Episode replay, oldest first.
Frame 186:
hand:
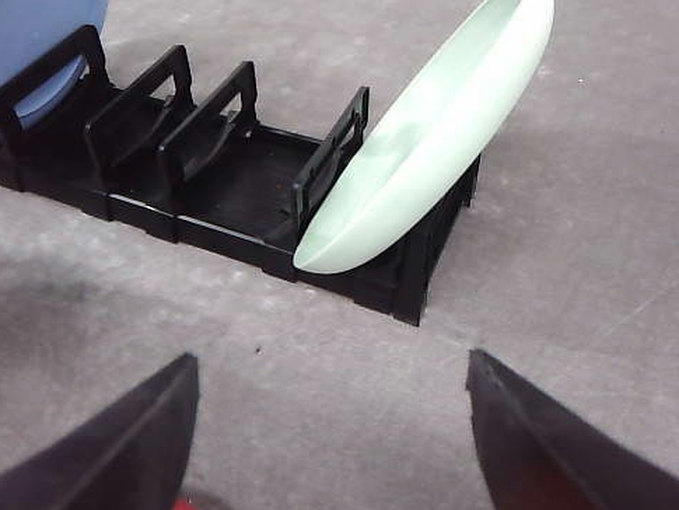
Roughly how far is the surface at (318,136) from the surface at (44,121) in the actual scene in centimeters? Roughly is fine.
20 cm
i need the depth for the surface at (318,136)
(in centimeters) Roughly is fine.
48 cm
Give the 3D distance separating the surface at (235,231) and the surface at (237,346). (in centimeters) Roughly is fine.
7 cm
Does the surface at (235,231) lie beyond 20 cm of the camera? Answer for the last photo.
yep
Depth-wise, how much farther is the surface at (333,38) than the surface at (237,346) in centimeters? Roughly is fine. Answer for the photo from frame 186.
21 cm
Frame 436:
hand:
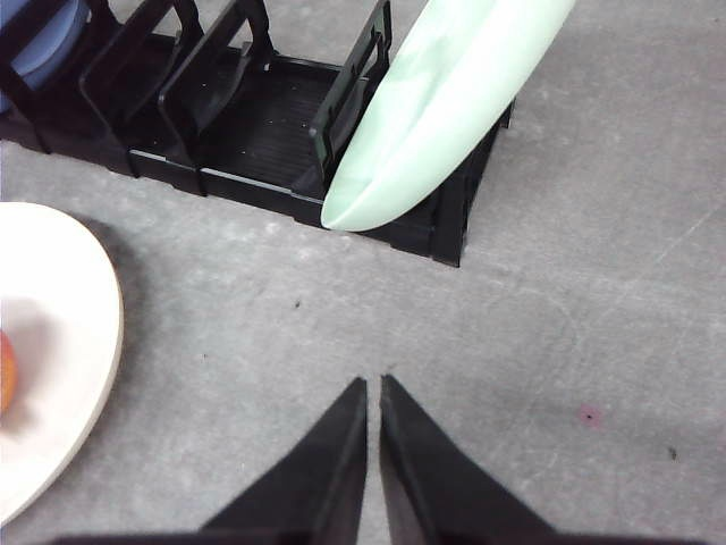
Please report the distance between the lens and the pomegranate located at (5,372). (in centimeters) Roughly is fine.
25 cm
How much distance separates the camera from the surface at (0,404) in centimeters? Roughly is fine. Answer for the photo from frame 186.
34 cm
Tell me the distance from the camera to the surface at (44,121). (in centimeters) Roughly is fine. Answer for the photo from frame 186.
46 cm
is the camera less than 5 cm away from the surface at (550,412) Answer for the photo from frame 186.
nope
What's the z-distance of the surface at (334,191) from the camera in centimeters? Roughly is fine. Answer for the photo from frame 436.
26 cm
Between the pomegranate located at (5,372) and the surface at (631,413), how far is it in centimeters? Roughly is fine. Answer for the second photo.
30 cm
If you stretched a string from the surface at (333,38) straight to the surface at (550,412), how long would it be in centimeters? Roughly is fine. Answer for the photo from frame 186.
53 cm
